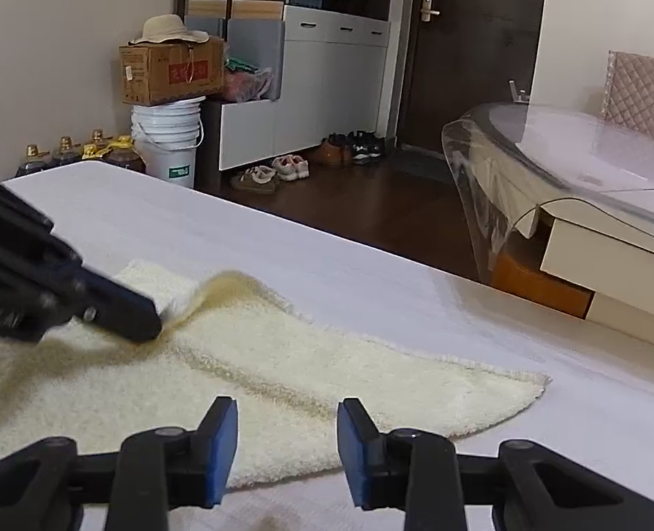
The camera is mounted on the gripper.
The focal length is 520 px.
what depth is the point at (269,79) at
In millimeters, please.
Somewhere near 2350 millimeters.

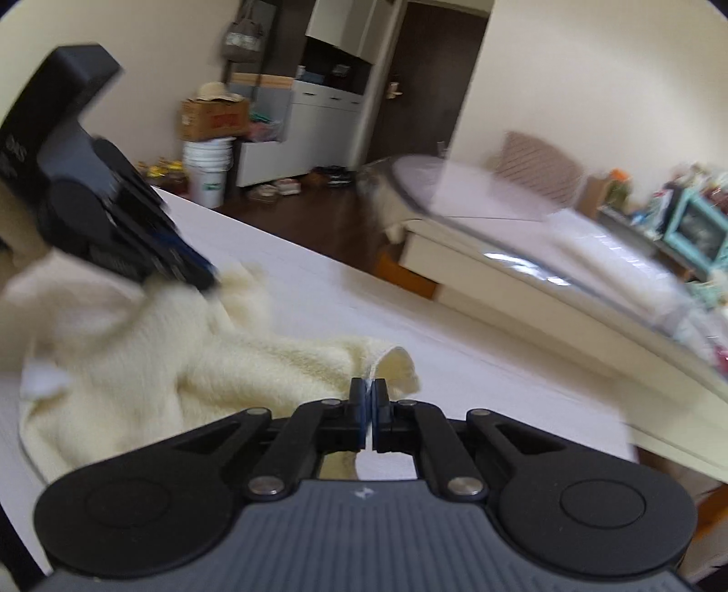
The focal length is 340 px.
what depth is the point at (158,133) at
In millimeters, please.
Somewhere near 1529 millimeters.

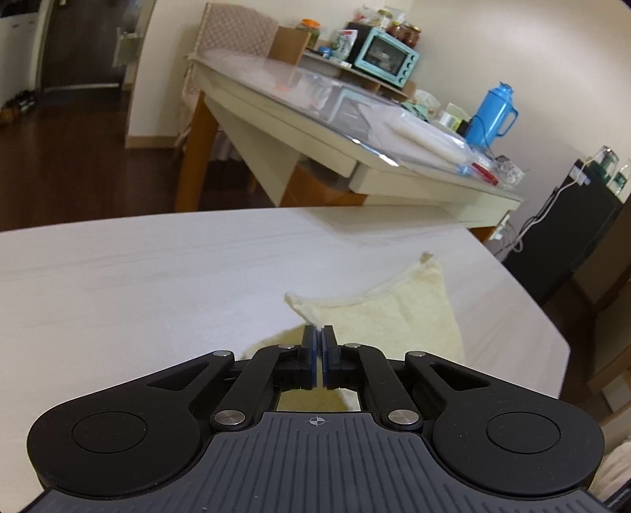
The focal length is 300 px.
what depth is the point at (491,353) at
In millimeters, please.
Somewhere near 281 millimeters.

